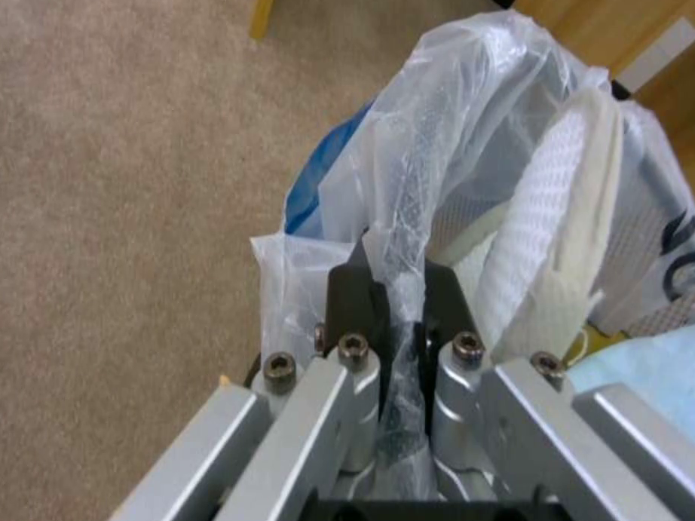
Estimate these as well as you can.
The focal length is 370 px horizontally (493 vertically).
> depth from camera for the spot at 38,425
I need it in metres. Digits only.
0.356
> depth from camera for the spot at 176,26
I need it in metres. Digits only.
0.592
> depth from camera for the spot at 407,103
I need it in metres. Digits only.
0.121
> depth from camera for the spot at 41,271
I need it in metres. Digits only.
0.400
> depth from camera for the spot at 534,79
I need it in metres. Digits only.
0.147
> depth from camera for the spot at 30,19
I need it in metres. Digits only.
0.485
